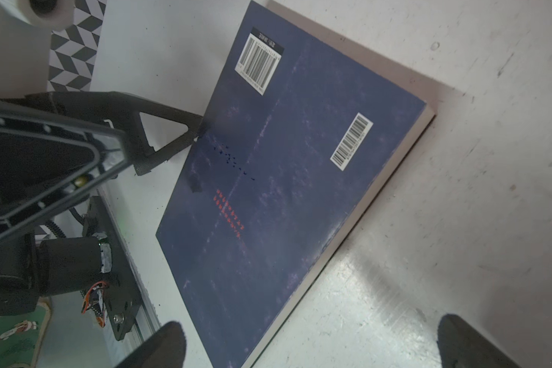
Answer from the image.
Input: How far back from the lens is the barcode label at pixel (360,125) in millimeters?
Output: I'd estimate 126 mm.
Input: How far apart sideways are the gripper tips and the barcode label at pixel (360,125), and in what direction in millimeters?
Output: 34 mm right or so.
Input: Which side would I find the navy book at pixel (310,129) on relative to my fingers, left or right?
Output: The navy book? right.
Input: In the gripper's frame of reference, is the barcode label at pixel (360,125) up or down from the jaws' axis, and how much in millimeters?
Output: The barcode label at pixel (360,125) is 57 mm up.
